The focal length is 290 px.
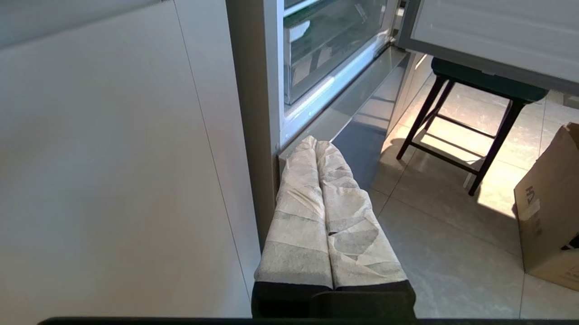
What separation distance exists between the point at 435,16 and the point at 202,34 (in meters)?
0.64

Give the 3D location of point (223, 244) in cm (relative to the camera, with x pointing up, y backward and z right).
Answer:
(-13.9, -53.5, -11.8)

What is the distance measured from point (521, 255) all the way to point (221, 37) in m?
1.48

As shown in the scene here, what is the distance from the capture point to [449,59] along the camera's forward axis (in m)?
0.74

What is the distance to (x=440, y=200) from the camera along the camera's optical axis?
1424 millimetres

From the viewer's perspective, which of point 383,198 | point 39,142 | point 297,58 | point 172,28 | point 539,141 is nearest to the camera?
point 39,142

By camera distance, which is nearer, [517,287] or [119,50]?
[119,50]

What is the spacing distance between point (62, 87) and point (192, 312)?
455 mm

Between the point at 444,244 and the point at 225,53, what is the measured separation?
4.178ft

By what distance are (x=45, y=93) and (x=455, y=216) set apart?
152.1 centimetres

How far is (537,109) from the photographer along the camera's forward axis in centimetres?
195.1

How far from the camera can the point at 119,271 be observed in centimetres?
34.0

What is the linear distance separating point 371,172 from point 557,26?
0.65 metres

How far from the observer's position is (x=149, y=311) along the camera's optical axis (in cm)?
42.3

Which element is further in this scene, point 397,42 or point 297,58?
point 397,42

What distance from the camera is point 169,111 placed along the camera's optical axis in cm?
30.8

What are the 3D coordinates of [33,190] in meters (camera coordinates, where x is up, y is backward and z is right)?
(-0.018, -0.228, -0.198)

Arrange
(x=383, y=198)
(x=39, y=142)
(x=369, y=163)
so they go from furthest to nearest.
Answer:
(x=383, y=198) → (x=369, y=163) → (x=39, y=142)

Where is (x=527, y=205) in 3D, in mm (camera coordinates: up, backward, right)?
(-169, -1306, 1071)

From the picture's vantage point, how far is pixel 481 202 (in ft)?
4.64

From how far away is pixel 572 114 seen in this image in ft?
6.25

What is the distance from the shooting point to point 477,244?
49.74 inches

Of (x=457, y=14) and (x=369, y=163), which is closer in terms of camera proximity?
(x=457, y=14)
